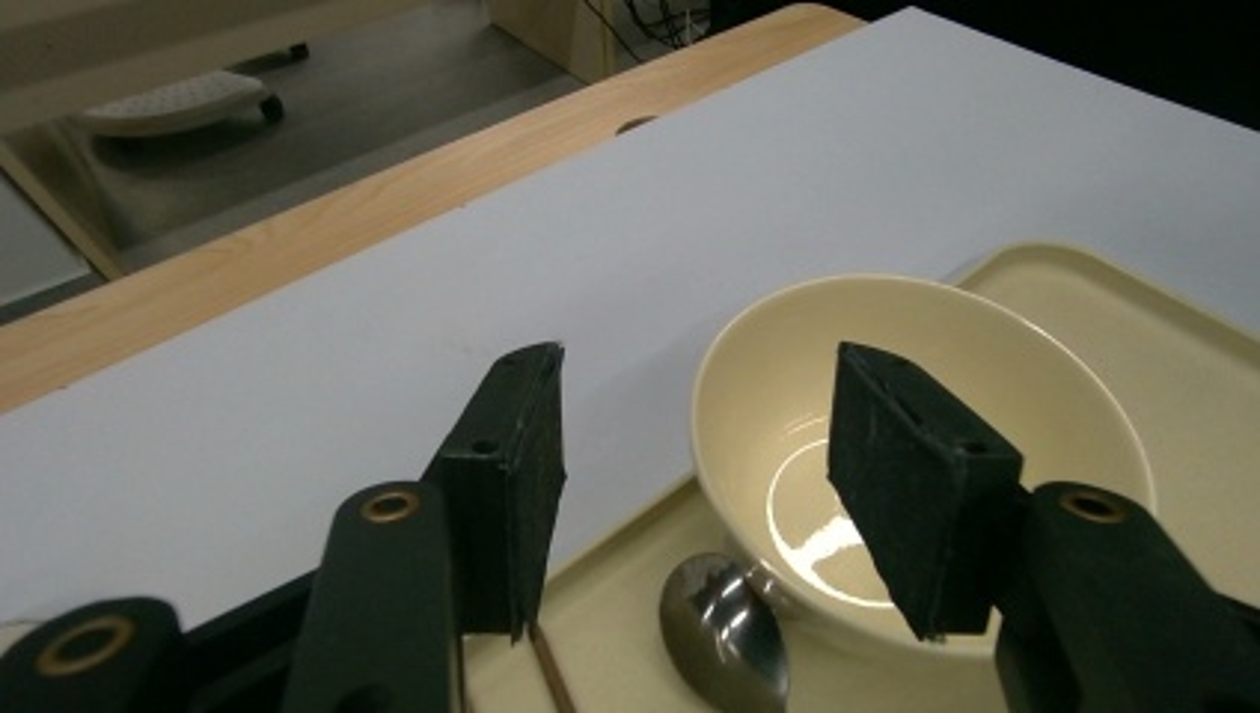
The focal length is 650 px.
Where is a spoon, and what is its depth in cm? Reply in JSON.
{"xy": [720, 625], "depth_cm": 18.3}
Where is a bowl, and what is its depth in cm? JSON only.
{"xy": [999, 363], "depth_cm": 20.5}
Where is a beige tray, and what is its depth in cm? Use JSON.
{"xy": [1175, 363], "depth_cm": 26.4}
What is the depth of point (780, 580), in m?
0.150
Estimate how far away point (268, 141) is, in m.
1.515
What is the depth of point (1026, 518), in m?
0.066
